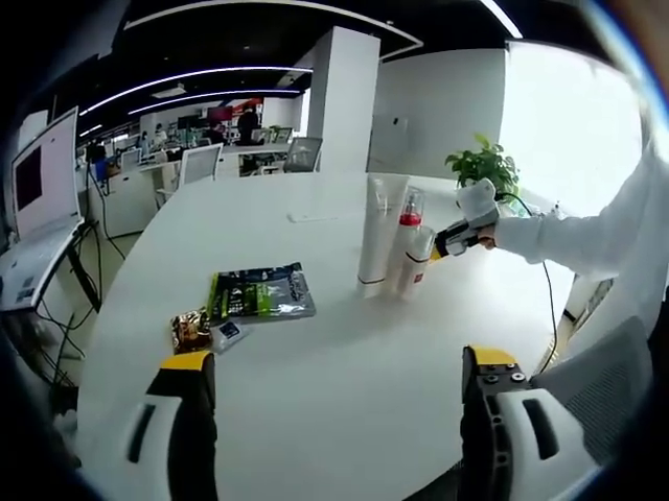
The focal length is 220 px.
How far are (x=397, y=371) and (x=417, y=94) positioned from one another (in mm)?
3675

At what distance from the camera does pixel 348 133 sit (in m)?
2.71

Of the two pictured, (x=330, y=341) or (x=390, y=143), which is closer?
(x=330, y=341)

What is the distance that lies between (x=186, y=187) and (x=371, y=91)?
280.5cm

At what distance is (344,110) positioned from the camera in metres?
2.51

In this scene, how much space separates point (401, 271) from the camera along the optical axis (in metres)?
0.31

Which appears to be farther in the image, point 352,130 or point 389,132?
point 389,132

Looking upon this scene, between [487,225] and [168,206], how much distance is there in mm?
945

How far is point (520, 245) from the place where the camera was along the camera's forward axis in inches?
10.68

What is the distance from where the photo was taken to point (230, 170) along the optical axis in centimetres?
200.0

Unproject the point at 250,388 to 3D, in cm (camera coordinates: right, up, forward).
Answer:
(-9.5, -14.9, 19.0)

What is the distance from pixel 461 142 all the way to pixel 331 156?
173.9 cm

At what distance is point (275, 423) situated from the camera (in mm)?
161

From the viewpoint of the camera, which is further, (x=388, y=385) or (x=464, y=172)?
(x=464, y=172)

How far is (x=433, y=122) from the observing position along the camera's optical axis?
2.52m

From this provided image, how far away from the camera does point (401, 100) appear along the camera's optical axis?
114.49 inches

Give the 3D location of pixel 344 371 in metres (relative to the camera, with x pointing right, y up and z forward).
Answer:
(0.007, -0.137, 0.225)
